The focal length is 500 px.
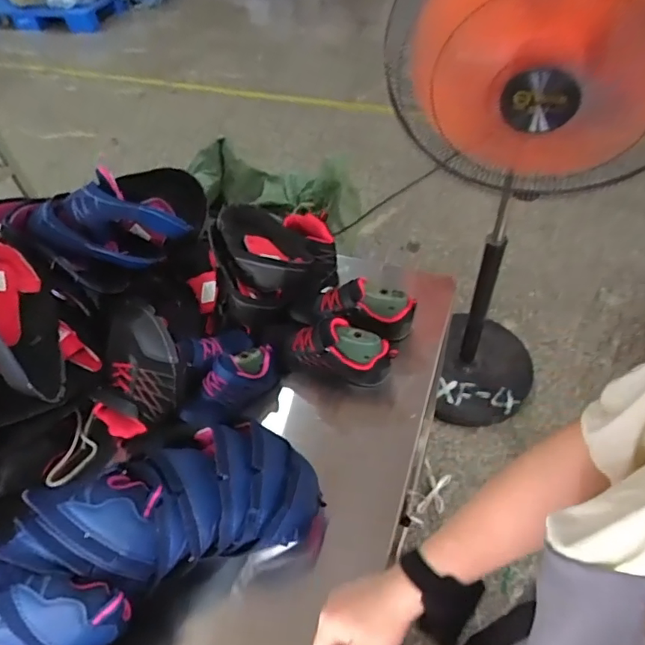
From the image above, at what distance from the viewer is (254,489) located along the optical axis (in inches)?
21.00

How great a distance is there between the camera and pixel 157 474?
521 millimetres

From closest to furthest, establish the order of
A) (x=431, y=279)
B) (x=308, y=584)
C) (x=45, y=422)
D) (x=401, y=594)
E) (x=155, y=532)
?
(x=401, y=594), (x=155, y=532), (x=308, y=584), (x=45, y=422), (x=431, y=279)

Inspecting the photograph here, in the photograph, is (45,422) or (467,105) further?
(467,105)

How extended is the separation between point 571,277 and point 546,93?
50.06 inches

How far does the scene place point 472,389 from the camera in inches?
60.44

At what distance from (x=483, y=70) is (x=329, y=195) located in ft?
2.252

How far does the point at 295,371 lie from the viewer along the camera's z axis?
768mm

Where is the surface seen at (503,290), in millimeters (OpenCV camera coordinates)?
(662, -116, 1827)

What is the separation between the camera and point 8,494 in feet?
2.120

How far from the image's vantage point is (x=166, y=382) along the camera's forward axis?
2.222ft

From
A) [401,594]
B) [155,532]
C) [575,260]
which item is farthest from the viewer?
[575,260]

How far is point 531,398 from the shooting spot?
1.510m

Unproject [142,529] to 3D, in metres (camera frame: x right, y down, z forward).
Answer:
(-0.172, 0.198, 0.480)

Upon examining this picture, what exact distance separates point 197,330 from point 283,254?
19.0 centimetres

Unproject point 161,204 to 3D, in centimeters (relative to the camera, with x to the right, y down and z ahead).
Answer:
(-28.4, -20.8, 88.6)

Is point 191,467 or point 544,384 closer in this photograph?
point 191,467

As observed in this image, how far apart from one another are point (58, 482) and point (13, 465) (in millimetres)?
60

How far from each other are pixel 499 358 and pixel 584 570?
135.2 cm

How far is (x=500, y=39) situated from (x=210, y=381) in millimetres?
619

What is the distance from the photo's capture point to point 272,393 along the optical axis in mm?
763

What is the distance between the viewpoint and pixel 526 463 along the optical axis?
422 mm

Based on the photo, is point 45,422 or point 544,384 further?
point 544,384
